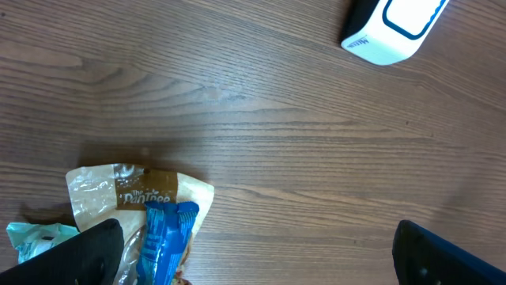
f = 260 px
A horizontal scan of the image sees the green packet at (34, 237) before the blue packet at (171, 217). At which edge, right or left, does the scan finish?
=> right
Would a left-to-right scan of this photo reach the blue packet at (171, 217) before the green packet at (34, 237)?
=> no
